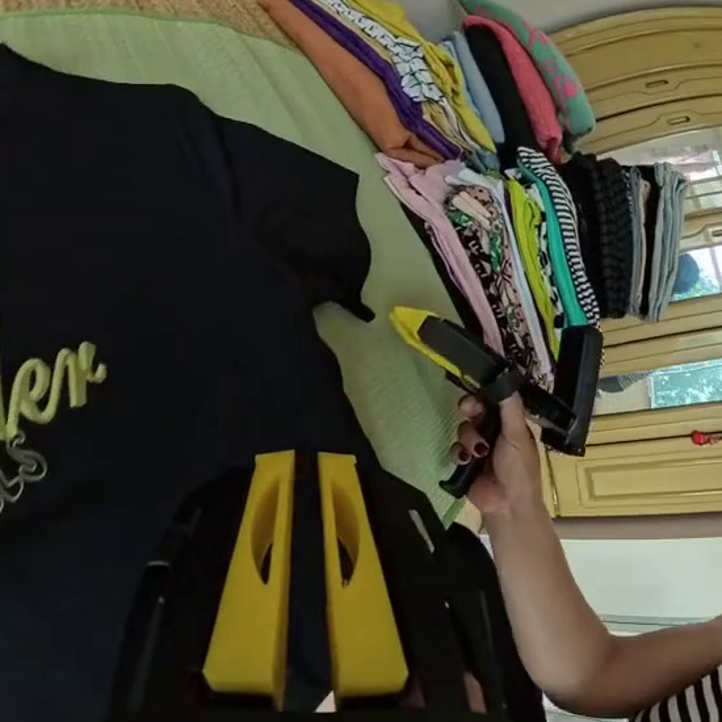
### I'm trying to figure out how much farther back pixel (439, 248) is than pixel (43, 452). Any idea?
Approx. 61.8 centimeters

### I wonder if pixel (343, 353) is further away from the camera than pixel (143, 299). Reply YES or NO.
YES

### Judging by depth only, is pixel (257, 227) nearer to the viewer than pixel (88, 234)? Reply YES or NO.
NO

